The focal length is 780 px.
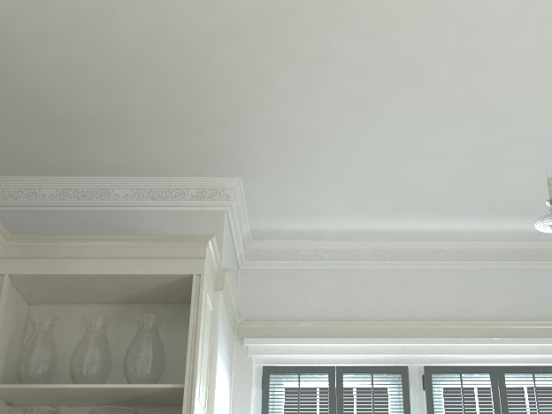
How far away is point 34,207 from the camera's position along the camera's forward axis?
14.2 feet

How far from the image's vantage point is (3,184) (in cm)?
436

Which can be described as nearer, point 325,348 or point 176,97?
point 176,97

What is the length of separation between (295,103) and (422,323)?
1.78m

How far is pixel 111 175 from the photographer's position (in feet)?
14.1

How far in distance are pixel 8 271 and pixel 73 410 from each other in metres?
0.73

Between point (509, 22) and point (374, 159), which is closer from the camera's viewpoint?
point (509, 22)

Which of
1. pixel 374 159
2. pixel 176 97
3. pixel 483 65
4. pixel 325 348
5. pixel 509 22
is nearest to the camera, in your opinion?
pixel 509 22

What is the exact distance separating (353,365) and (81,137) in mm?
2063

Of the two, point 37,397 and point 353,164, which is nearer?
point 37,397

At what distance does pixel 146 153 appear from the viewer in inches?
161

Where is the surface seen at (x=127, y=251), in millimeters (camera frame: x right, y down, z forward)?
(-696, 210, 3746)

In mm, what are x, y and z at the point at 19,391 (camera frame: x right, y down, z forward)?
(-1138, 822, 3574)

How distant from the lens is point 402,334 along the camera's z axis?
4.73 meters

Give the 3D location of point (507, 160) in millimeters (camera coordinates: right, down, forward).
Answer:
(1217, -245, 4065)

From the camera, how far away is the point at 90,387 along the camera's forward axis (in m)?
3.51

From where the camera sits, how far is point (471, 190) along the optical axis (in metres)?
4.36

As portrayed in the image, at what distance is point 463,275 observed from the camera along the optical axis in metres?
4.90

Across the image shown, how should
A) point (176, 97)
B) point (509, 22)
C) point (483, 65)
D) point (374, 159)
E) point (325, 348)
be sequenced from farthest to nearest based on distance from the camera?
point (325, 348) > point (374, 159) > point (176, 97) > point (483, 65) > point (509, 22)

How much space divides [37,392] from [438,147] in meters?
2.24

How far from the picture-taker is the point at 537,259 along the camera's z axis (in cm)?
490

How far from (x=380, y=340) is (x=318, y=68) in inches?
76.5

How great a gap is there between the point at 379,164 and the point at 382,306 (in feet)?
3.61
